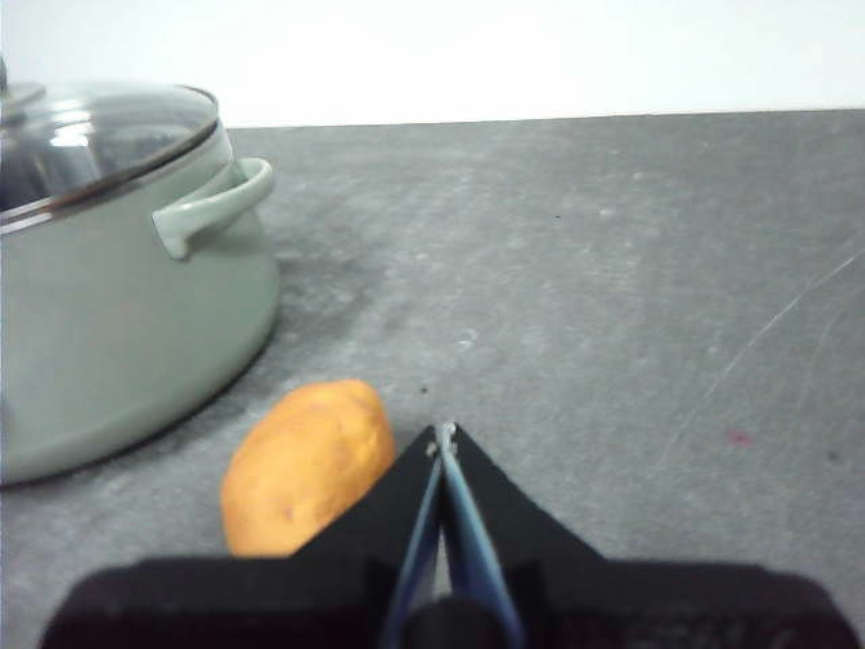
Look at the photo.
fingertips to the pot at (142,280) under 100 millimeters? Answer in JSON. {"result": false}
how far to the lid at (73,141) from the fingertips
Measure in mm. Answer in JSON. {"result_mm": 384}
